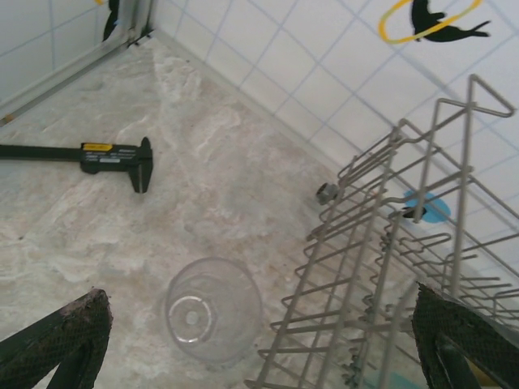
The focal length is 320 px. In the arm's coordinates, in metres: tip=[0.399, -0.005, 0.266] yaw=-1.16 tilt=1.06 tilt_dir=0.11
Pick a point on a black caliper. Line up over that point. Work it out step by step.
Black caliper: at (89, 153)
Spot straight below the gripper: (138, 350)
Gap right in the image ≈ -0.084 m
Gap up in the image ≈ 0.192 m
Image right, in the arm's axes = (cos(yaw), sin(yaw)) = (cos(-1.16), sin(-1.16)) = (0.399, -0.917)
Image up, in the arm's axes = (-sin(yaw), cos(yaw)) = (0.917, 0.399)
Move = gap right × image right + gap up × image up = -0.084 × (0.399, -0.917) + 0.192 × (0.917, 0.399) = (0.143, 0.154) m
Goal = tip + move = (0.399, -0.005) + (0.143, 0.154) = (0.542, 0.149) m
Distance to move = √(0.143² + 0.154²) = 0.210 m
Lined up before the move (within 0.02 m)? 0.210 ≥ 0.02, so no
